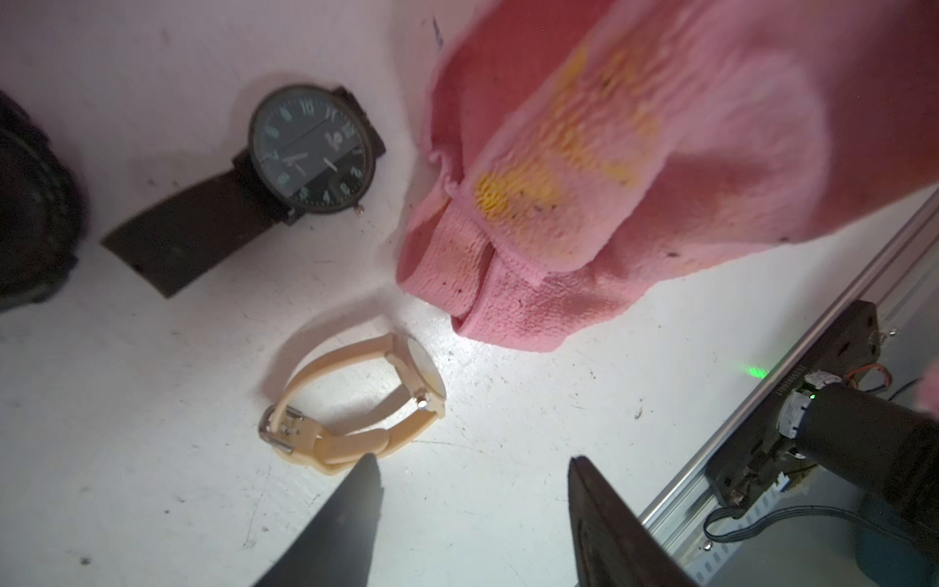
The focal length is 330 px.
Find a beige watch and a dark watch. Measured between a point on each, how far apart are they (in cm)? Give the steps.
Beige watch: pixel (301, 439), depth: about 13.3 cm
Dark watch: pixel (304, 168), depth: about 11.3 cm
Gap across the image: about 9.7 cm
Depth gap = 13.3 - 11.3 = 2.0 cm
Distance = sqrt(gap across the image^2 + depth gap^2) = sqrt(9.7^2 + 2.0^2) = 9.9 cm
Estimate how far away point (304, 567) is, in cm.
5.9
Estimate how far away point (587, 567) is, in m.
0.081
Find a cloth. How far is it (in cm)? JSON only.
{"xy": [748, 139], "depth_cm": 7.2}
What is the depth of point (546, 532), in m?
0.213
